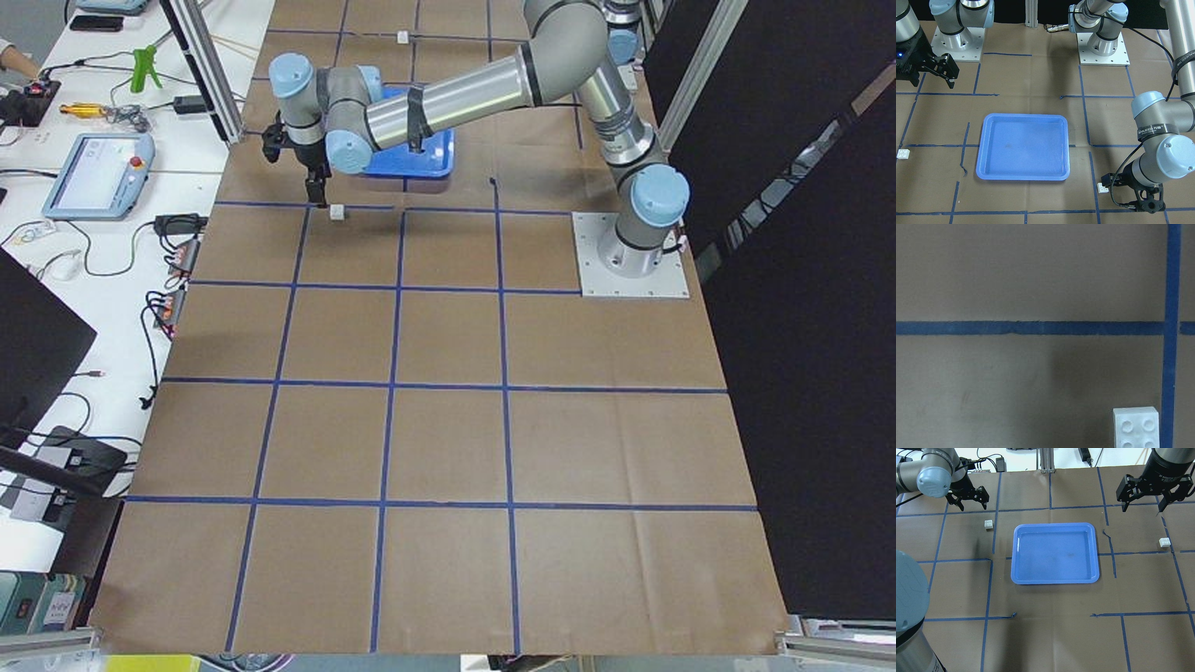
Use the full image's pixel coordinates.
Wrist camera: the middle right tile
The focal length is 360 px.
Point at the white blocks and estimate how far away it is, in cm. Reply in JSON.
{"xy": [1136, 432], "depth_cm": 24.4}
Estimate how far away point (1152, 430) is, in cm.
24.4
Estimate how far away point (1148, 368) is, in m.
0.254
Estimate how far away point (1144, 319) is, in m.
0.251
